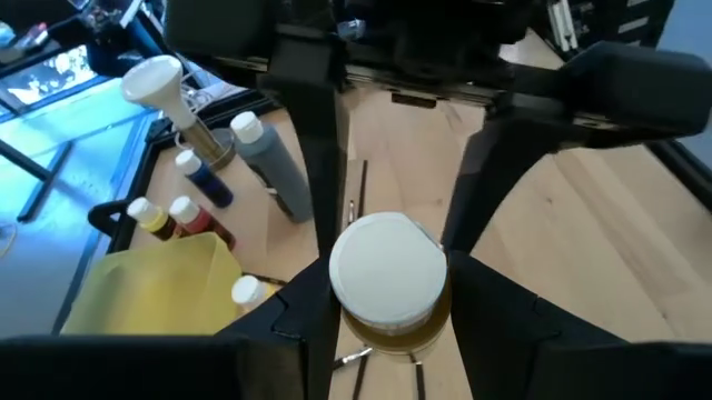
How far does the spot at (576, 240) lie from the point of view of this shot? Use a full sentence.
Relative to the camera, the spot at (576, 240) sits at a depth of 36.6 cm.

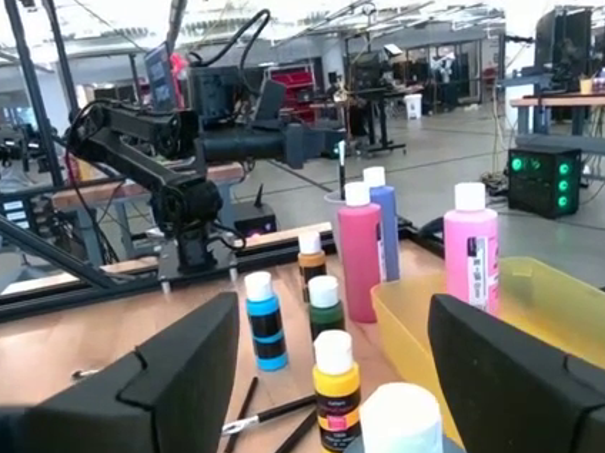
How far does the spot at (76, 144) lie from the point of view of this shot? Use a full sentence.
Relative to the camera, the spot at (76, 144) sits at a depth of 79.4 cm.

